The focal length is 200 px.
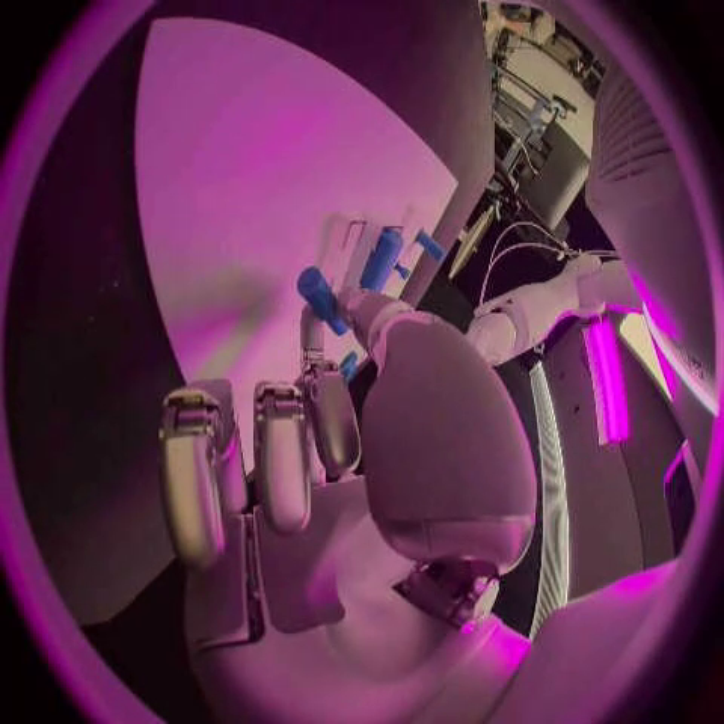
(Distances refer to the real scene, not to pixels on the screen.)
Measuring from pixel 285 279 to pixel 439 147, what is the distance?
0.644 feet

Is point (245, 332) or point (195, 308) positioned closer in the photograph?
point (195, 308)

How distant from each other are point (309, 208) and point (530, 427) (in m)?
2.97

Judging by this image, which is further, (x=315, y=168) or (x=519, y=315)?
(x=519, y=315)

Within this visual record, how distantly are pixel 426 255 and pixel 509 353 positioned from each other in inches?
9.44

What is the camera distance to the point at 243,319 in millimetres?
114

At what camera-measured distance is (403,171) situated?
0.470ft

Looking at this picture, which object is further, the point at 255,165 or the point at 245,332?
the point at 245,332

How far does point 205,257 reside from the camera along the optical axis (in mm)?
72

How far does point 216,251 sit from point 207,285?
0.050 ft

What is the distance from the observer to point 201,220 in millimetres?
61

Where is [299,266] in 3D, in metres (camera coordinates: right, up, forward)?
(-0.039, 0.052, 0.128)

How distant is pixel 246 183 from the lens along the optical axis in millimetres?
67

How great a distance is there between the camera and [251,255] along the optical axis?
3.66 inches

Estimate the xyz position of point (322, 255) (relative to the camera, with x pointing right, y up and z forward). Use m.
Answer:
(-0.026, 0.063, 0.140)

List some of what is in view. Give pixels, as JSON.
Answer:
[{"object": "small blue peg", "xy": [322, 299]}]

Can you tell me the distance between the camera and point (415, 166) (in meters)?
0.15

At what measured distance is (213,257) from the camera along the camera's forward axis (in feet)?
0.25
